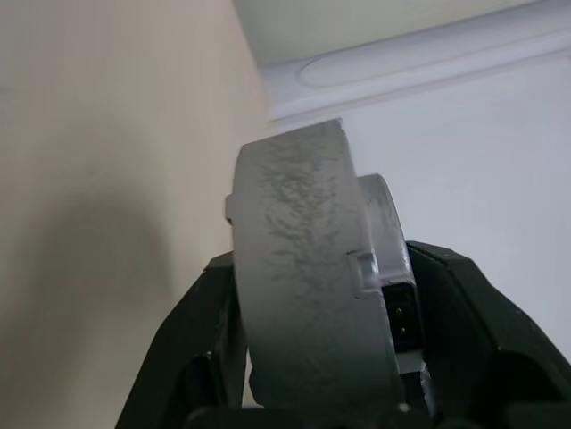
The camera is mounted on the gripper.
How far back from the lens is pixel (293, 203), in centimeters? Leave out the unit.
7.6
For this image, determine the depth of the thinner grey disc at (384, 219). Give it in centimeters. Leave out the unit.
8.0
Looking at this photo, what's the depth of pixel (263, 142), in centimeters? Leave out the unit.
8.7
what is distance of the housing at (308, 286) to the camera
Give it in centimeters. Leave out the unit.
7.0
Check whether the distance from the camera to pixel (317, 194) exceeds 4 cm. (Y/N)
Y.
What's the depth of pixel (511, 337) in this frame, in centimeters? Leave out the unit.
6.1
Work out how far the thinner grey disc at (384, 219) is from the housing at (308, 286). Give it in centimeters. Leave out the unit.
2.4
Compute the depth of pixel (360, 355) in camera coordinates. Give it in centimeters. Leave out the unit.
6.7
